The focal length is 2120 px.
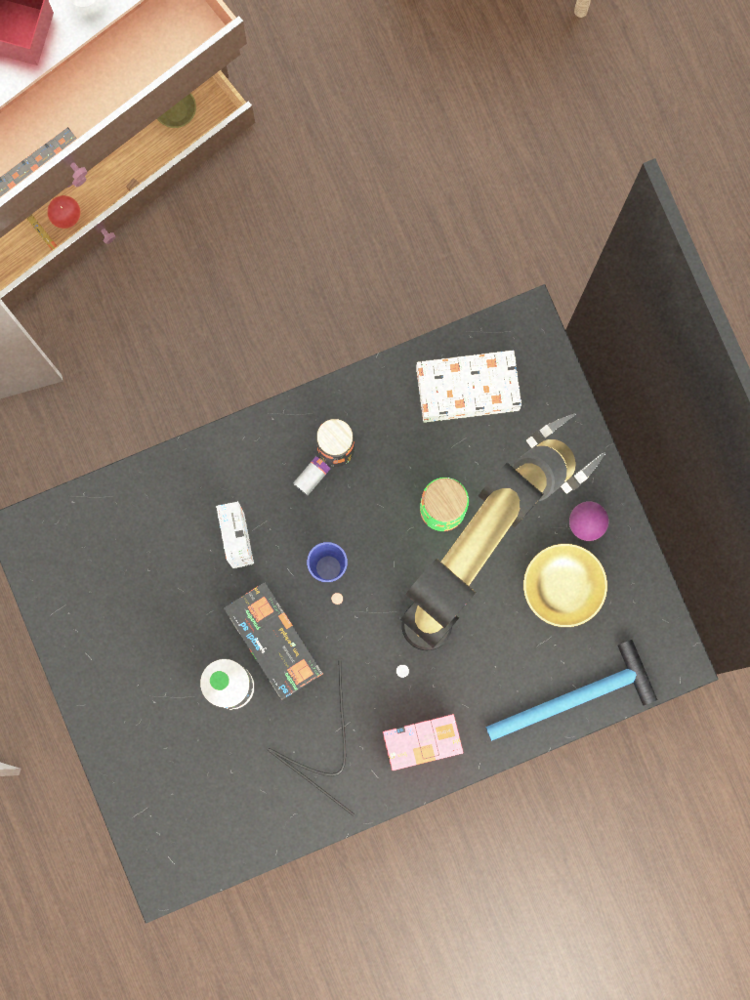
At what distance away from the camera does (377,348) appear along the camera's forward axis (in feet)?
14.382

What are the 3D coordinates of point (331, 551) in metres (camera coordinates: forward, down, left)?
(3.561, 0.086, 0.073)

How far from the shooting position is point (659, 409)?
372.6cm

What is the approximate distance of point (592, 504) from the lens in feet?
11.714

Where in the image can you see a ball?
(589, 520)

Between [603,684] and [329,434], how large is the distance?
2.046 ft

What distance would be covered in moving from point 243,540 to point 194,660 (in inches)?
10.59

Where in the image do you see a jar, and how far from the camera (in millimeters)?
[443, 504], 3487 millimeters

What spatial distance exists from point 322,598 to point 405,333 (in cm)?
94.8

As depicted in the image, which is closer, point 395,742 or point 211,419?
point 395,742

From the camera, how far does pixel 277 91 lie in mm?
4448

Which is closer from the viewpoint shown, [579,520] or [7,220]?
[579,520]

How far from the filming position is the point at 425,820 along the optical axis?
4.269 m

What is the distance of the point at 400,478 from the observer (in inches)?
142.88

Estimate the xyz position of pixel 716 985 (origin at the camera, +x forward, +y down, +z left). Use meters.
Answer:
(4.232, 0.969, -0.680)

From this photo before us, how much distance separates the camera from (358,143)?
14.552 feet

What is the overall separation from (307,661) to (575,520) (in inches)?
20.01

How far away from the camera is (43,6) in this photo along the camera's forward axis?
12.002 feet
